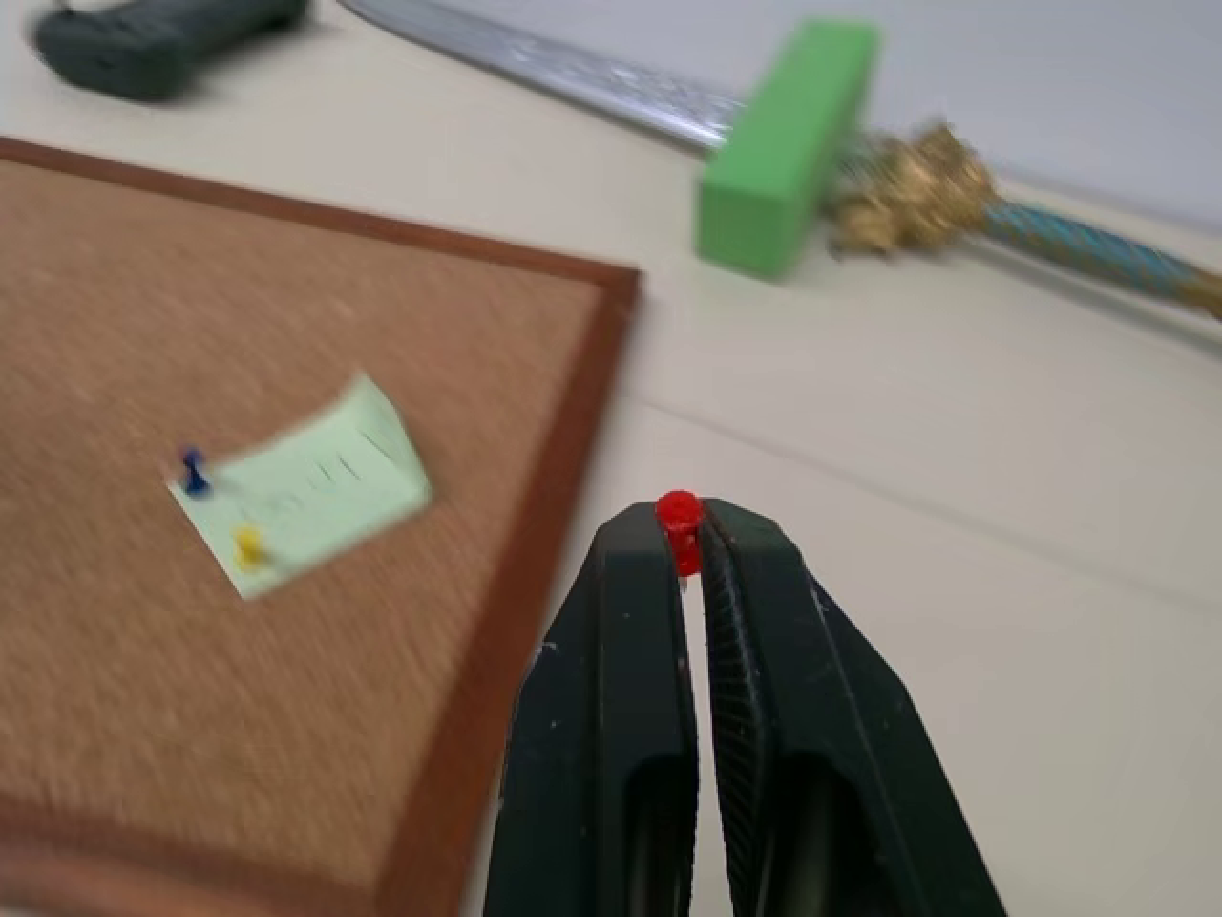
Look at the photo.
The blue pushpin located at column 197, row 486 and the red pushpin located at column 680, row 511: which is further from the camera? the blue pushpin
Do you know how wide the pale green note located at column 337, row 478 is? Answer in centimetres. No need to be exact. 7 cm
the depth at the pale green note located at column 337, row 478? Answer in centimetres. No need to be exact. 24 cm
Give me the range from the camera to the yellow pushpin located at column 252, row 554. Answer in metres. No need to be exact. 0.21 m
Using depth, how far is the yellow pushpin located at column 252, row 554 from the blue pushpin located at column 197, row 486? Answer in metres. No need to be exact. 0.03 m
